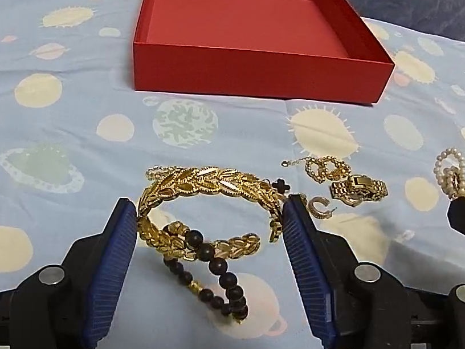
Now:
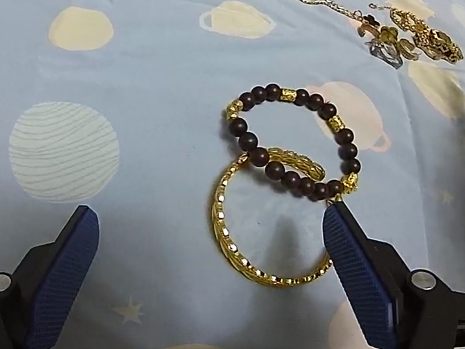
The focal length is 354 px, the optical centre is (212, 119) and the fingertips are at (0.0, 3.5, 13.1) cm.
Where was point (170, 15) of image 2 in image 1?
[78, 227]
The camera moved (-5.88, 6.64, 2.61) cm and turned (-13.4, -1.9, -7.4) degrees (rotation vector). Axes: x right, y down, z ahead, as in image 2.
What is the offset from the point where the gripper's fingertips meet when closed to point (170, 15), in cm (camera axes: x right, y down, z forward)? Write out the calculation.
In image 1: (78, 227)
Lens distortion: too large to triangulate
Depth ≈ 19.0 cm
Right of the camera ≈ -2.4 cm
Down from the camera ≈ -5.8 cm
Offset = (right, down, depth) - fingertips = (-2.4, -5.8, 19.0) - (0.0, 3.5, 13.1) = (-2.4, -9.3, 5.9) cm
Between the fingers? no
